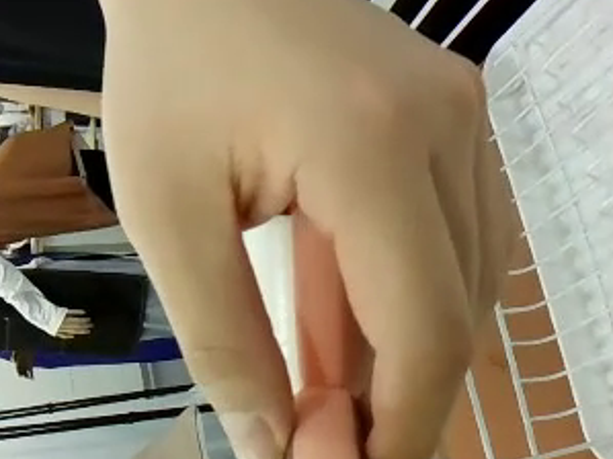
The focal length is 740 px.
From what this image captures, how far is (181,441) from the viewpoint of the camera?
6.868 feet

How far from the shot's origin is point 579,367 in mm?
480

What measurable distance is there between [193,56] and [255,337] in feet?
0.235

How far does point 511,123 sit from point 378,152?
0.408 m

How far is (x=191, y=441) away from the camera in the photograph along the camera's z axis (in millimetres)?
2003

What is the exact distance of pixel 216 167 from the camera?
179 mm

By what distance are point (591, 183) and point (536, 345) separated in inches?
5.06

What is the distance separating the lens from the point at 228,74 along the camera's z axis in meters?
0.177

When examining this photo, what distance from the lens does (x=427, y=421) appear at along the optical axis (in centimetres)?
17.5

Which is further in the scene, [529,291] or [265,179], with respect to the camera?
[529,291]

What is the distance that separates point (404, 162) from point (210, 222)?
0.049m

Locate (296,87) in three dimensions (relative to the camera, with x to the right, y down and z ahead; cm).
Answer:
(-0.3, -3.4, 17.2)

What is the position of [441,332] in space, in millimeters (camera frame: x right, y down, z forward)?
(32, 24, 171)

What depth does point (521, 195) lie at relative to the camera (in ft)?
1.760

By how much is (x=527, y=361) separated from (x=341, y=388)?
38.0 centimetres

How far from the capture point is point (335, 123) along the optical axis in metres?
0.169

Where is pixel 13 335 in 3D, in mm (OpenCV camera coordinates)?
(-998, 334, 2364)

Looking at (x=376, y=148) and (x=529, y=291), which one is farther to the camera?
(x=529, y=291)

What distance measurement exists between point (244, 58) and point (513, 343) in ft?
1.403

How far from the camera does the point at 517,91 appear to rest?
1.767 feet
